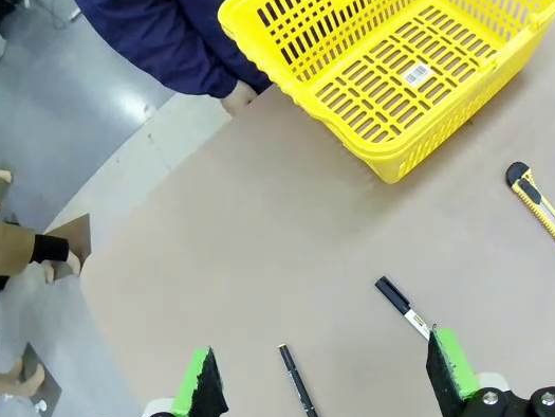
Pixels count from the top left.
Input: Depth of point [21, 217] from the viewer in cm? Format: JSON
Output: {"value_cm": 201.4}
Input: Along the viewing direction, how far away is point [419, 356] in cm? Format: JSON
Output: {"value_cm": 39.7}
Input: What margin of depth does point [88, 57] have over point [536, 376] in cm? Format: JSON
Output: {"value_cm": 186.4}
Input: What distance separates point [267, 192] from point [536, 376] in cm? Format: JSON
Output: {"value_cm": 41.6}
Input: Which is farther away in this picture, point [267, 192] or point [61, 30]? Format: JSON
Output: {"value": "point [61, 30]"}
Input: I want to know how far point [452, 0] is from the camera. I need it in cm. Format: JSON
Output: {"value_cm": 47.7}
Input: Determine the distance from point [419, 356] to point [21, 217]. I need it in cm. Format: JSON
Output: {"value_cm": 239.1}
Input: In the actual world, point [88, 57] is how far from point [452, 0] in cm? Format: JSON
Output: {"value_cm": 240.5}
